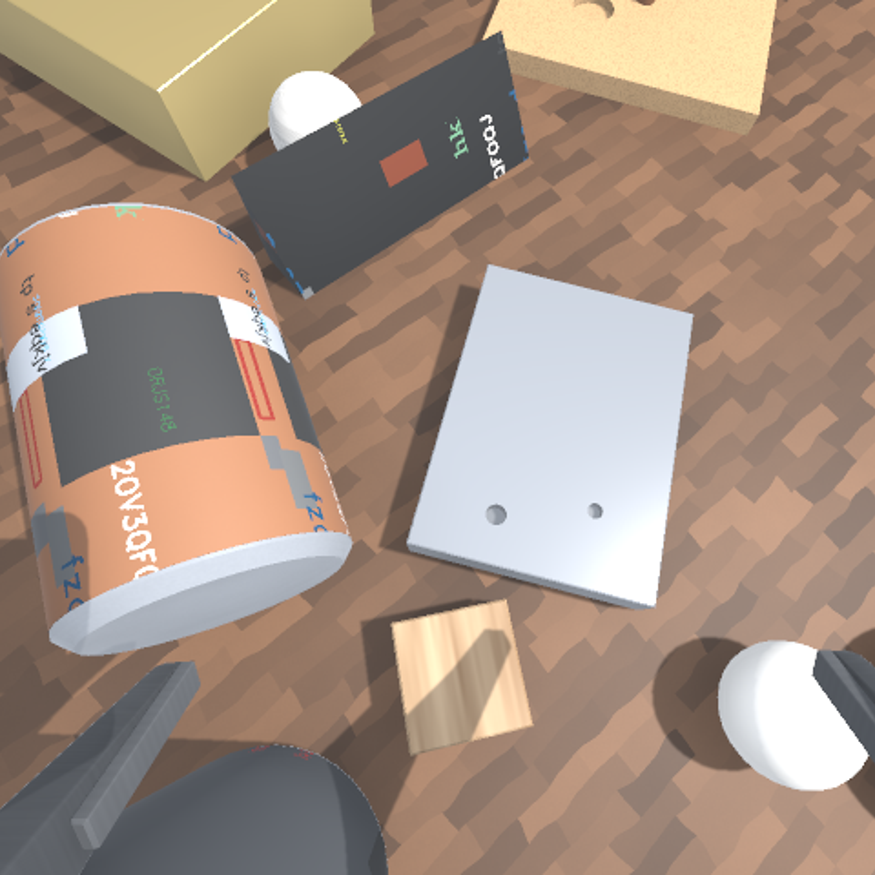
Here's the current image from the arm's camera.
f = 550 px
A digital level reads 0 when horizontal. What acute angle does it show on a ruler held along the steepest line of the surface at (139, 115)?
~90 degrees.

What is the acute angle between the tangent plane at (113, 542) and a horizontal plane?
~9 degrees.

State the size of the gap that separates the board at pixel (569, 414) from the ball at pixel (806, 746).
~3 cm.

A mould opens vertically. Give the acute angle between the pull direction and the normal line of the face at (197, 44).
~1 degree.

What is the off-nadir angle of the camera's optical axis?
~20 degrees.

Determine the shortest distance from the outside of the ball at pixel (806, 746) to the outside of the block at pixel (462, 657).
~6 cm.

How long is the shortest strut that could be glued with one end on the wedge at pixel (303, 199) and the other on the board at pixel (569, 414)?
~4 cm.

